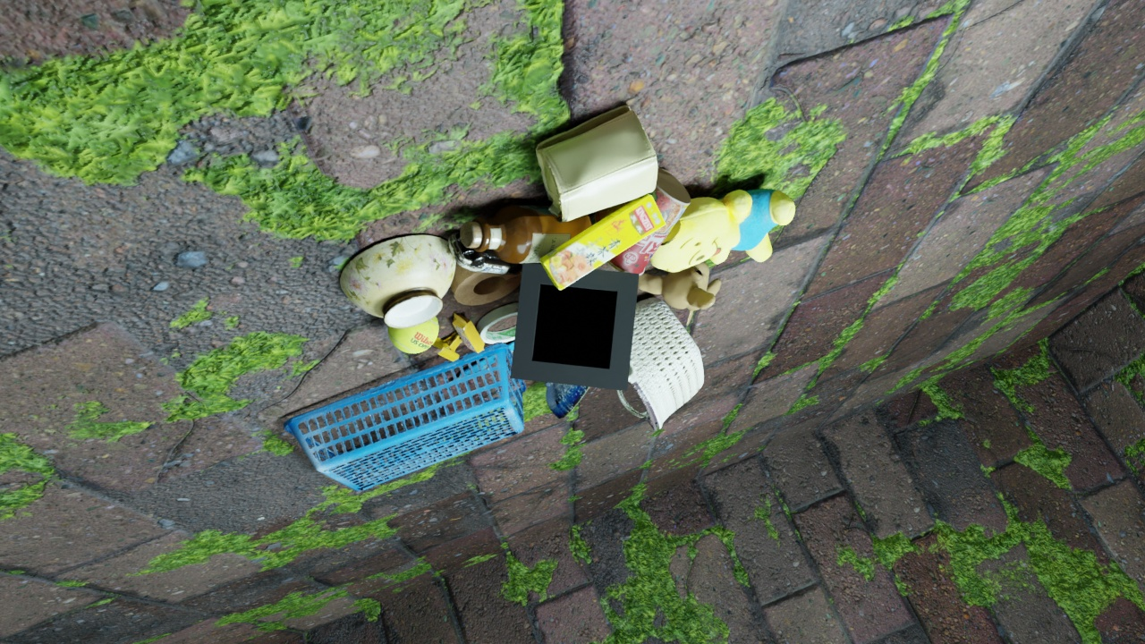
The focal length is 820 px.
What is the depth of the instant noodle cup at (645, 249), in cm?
101.2
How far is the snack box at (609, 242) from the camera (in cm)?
94.7
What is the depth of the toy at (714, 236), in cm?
112.5
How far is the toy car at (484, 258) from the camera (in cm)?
99.2
